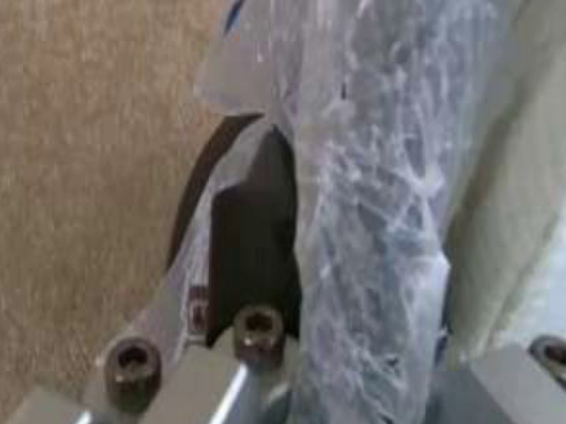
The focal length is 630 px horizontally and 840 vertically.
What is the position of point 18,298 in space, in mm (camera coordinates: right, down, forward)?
(-167, 41, 387)

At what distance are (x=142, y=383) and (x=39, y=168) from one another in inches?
13.81

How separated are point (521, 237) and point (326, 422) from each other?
42mm

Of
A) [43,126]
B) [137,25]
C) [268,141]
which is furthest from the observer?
[137,25]

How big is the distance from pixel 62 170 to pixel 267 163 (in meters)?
0.321

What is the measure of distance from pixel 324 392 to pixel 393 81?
0.036 meters

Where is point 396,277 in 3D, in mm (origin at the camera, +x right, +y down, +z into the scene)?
(16, 7, 95)

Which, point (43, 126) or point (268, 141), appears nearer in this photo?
point (268, 141)

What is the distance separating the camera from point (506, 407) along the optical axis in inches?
3.41

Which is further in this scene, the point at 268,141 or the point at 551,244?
the point at 268,141

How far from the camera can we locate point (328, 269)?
0.315 feet

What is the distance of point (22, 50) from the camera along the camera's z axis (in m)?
0.428

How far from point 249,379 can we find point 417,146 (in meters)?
0.035

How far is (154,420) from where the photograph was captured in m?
0.081

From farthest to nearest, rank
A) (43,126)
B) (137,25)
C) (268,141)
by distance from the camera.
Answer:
(137,25), (43,126), (268,141)

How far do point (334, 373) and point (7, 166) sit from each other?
1.197 ft

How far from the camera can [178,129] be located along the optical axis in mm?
459

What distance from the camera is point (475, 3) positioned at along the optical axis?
9.3 centimetres

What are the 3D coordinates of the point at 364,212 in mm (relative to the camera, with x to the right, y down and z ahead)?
(12, 0, 95)

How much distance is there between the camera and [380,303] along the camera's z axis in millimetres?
95

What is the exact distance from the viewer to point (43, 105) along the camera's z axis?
0.424m

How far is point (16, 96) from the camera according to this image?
16.46 inches
